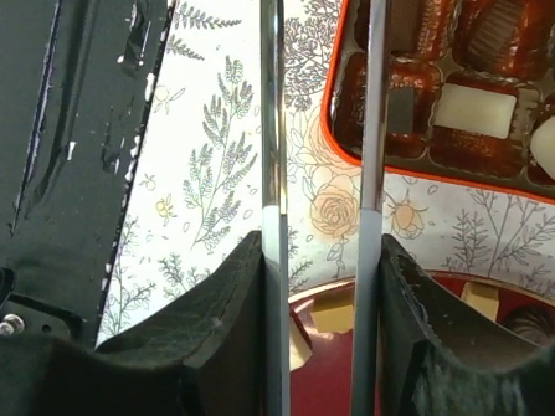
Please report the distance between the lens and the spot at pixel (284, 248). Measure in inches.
4.8 inches
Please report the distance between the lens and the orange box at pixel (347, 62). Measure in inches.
10.5 inches
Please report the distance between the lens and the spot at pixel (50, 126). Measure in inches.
12.3 inches
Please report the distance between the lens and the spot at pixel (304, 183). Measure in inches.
11.5 inches
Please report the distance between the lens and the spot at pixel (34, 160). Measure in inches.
12.6 inches
